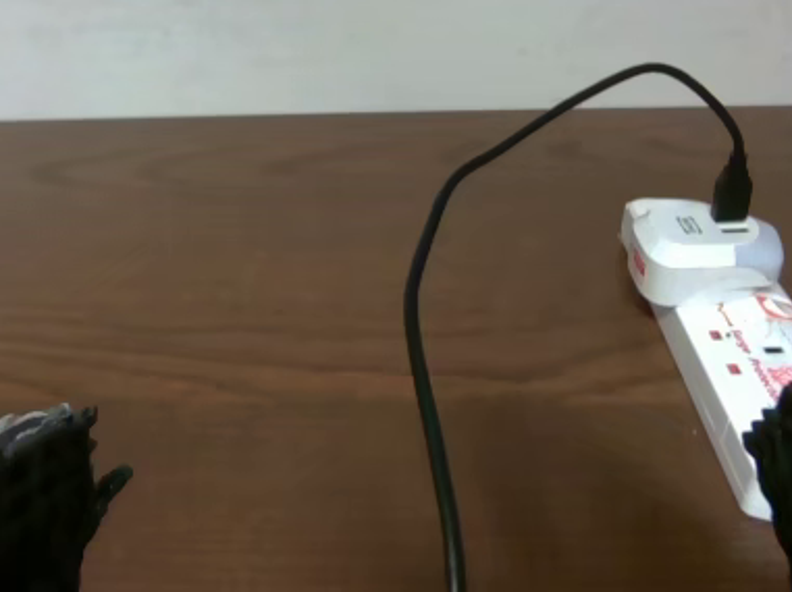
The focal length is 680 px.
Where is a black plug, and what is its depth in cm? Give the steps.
Location: (732, 196)
Endpoints: (731, 156), (731, 221)
Size in pixels = 221 − 156 = 65 px
Actual size ≈ 3.2 cm
Depth = focal length × actual size / size in pixels = 680 × 3.2 / 65 = 33.5 cm
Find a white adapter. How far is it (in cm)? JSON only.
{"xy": [703, 262], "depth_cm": 32.8}
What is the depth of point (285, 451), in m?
0.297
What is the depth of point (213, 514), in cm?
27.3
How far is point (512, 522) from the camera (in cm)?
26.5
